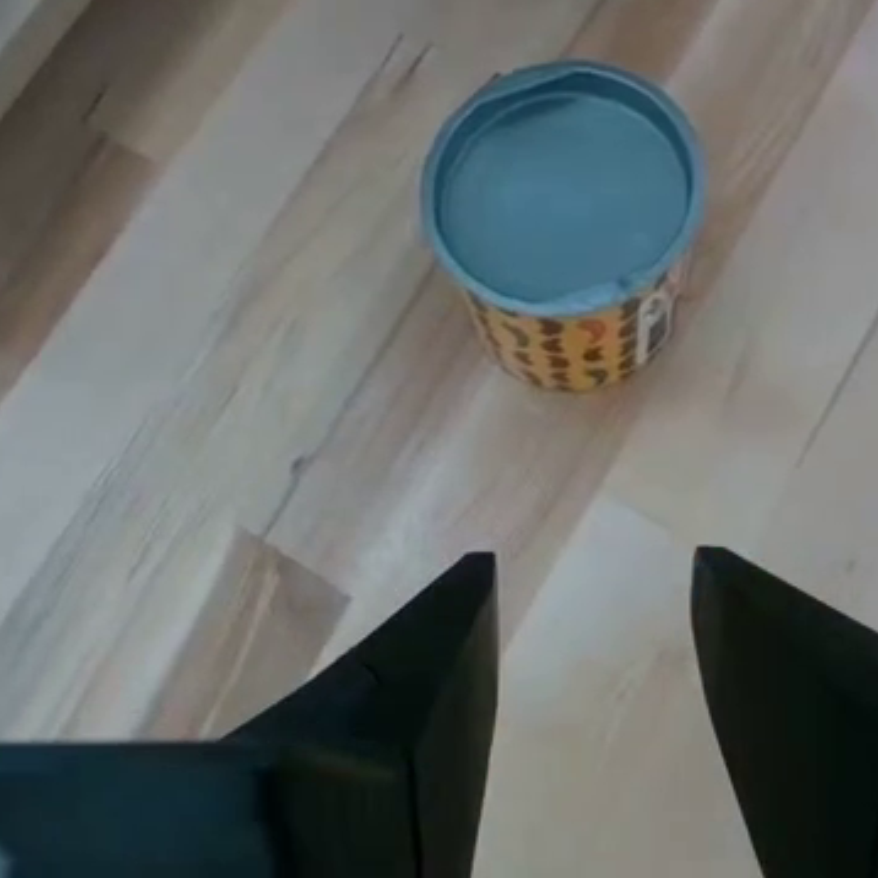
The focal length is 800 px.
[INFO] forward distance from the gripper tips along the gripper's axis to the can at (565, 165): 105 millimeters
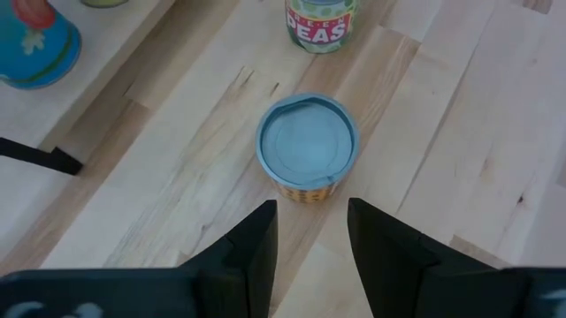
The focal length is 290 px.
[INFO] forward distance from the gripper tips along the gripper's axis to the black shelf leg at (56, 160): 111 millimeters
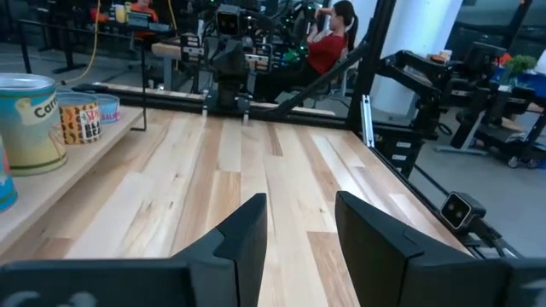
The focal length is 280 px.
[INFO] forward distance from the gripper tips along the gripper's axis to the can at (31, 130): 190 millimeters
